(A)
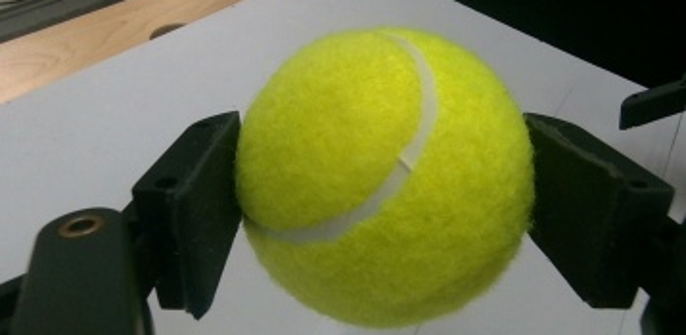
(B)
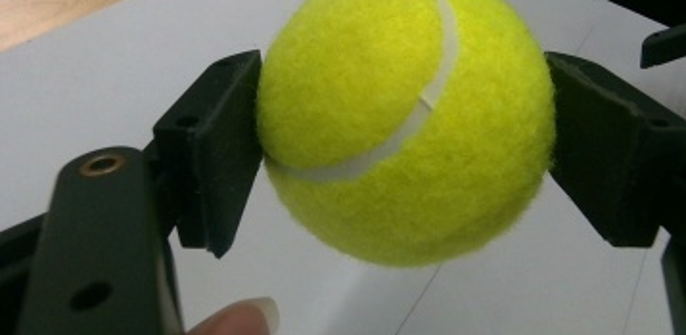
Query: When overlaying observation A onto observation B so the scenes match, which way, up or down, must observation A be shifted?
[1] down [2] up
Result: [2] up
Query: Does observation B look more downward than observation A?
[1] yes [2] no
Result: [1] yes
